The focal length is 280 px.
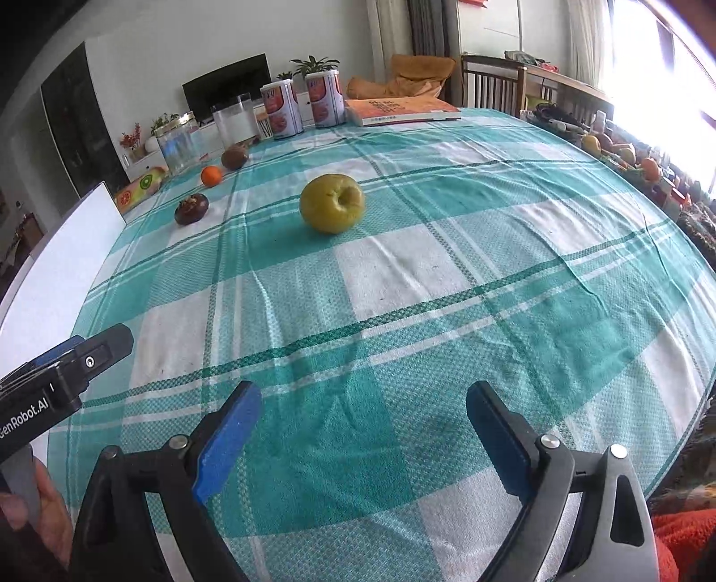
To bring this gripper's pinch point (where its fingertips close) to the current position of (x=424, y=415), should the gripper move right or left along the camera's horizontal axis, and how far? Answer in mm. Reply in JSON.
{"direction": "right", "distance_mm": 28}

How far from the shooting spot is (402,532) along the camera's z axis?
0.086 meters

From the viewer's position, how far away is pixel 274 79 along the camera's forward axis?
73.62 inches

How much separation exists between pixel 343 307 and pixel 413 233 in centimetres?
8.5

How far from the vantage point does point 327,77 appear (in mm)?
368

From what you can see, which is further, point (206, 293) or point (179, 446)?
point (206, 293)

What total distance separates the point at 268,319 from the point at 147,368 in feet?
0.341

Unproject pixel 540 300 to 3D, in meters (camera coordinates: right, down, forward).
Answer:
(0.114, -0.005, 0.150)

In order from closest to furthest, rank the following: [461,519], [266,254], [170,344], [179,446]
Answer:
[179,446]
[461,519]
[170,344]
[266,254]

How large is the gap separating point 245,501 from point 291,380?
2.69 inches

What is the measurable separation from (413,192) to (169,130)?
485 millimetres

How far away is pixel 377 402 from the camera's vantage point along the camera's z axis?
125mm

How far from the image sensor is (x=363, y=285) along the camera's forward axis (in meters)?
0.174

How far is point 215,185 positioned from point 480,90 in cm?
223.7

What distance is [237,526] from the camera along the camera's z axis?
0.289ft

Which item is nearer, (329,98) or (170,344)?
(170,344)

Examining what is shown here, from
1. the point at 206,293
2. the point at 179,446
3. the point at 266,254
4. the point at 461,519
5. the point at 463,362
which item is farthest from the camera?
the point at 266,254

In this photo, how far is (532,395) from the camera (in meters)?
0.115

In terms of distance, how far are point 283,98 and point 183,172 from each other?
0.248m

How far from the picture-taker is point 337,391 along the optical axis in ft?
0.429

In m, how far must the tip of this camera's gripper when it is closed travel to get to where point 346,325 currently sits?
0.039

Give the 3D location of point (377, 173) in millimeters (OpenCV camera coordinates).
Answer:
(17, -148, 279)

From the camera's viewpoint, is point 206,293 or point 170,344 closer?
point 170,344

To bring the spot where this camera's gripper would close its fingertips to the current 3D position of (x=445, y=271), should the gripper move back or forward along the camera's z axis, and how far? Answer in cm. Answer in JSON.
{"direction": "forward", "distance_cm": 4.6}

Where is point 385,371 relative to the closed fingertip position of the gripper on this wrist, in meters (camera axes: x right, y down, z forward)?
(0.011, -0.005, 0.007)

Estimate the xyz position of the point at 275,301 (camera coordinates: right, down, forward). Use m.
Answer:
(-0.057, -0.004, 0.174)

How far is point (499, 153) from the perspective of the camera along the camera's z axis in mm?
304
